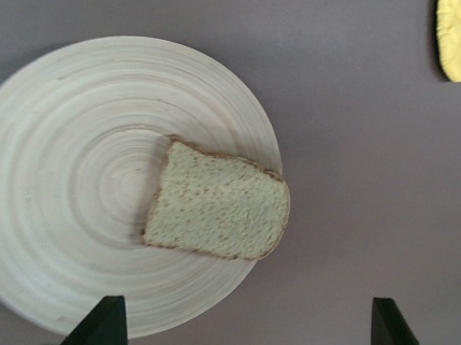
> camera image wise should i go up or down to be aiming at the plate at x=55, y=175
A) down
B) up
B) up
> Is the slice at x=220, y=205 to the gripper's left or to its right?
A) left
B) right
A) left
> How far forward must the end effector still travel before its fingertips come level with the plate at x=55, y=175?
A) 0.12 metres
B) 0.25 metres
B) 0.25 metres
